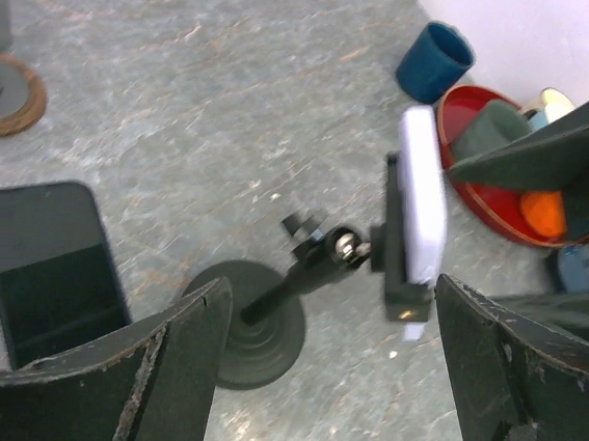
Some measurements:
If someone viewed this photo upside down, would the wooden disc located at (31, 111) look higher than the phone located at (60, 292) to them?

no

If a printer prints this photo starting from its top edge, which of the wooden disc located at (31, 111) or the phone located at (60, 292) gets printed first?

the wooden disc

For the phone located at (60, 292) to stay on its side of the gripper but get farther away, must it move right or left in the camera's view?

left

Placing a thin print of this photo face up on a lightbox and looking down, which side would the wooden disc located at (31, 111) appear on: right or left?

left

